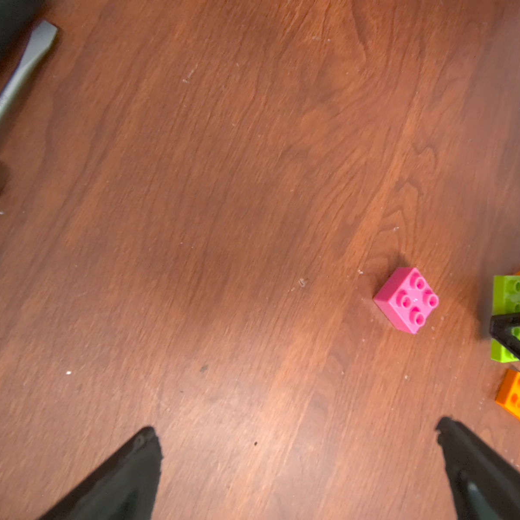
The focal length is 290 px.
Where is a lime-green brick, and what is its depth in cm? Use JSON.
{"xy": [514, 289], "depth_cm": 24.2}
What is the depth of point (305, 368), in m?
0.198
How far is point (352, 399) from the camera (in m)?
0.211
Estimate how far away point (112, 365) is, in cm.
15.8
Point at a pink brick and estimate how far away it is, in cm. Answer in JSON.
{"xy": [407, 300], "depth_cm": 20.3}
